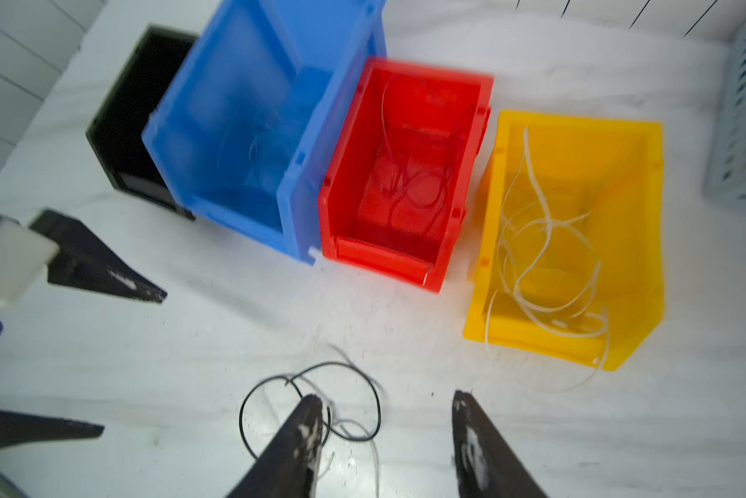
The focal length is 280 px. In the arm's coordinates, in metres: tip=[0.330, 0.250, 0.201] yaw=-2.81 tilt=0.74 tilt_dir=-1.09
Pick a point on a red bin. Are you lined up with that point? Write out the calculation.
Red bin: at (393, 191)
Going straight down, the gripper lands at: (413, 358)
Gap right in the picture ~ -0.018 m
Gap up in the picture ~ 0.166 m
Picture right, in the arm's axes = (cos(yaw), sin(yaw)) = (cos(-2.81), sin(-2.81)) = (-0.946, -0.326)
Picture up, in the arm's axes = (-sin(yaw), cos(yaw)) = (0.326, -0.946)
Move = gap right * picture right + gap up * picture up = -0.018 * (-0.946, -0.326) + 0.166 * (0.326, -0.946) = (0.071, -0.151) m
Target = tip + move = (0.330, 0.250) + (0.071, -0.151) = (0.401, 0.099) m
Length of the move = sqrt(0.071**2 + (-0.151)**2) = 0.167 m
Lined up (within 0.02 m)? 0.167 >= 0.02, so no
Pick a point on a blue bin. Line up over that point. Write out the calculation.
Blue bin: at (241, 133)
Going straight down, the gripper lands at: (413, 358)
Gap right in the picture ~ -0.189 m
Gap up in the picture ~ 0.226 m
Picture right, in the arm's axes = (cos(yaw), sin(yaw)) = (cos(-2.81), sin(-2.81)) = (-0.946, -0.326)
Picture up, in the arm's axes = (-sin(yaw), cos(yaw)) = (0.326, -0.946)
Move = gap right * picture right + gap up * picture up = -0.189 * (-0.946, -0.326) + 0.226 * (0.326, -0.946) = (0.252, -0.152) m
Target = tip + move = (0.330, 0.250) + (0.252, -0.152) = (0.582, 0.098) m
Length of the move = sqrt(0.252**2 + (-0.152)**2) = 0.294 m
Lined up already (within 0.02 m)? 0.294 >= 0.02, so no
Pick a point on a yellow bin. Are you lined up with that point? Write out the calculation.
Yellow bin: at (598, 159)
Going straight down, the gripper lands at: (413, 358)
Gap right in the picture ~ 0.170 m
Gap up in the picture ~ 0.162 m
Picture right, in the arm's axes = (cos(yaw), sin(yaw)) = (cos(-2.81), sin(-2.81)) = (-0.946, -0.326)
Picture up, in the arm's axes = (-sin(yaw), cos(yaw)) = (0.326, -0.946)
Move = gap right * picture right + gap up * picture up = 0.170 * (-0.946, -0.326) + 0.162 * (0.326, -0.946) = (-0.108, -0.209) m
Target = tip + move = (0.330, 0.250) + (-0.108, -0.209) = (0.222, 0.041) m
Length of the move = sqrt((-0.108)**2 + (-0.209)**2) = 0.235 m
Lined up (within 0.02 m)? 0.235 >= 0.02, so no
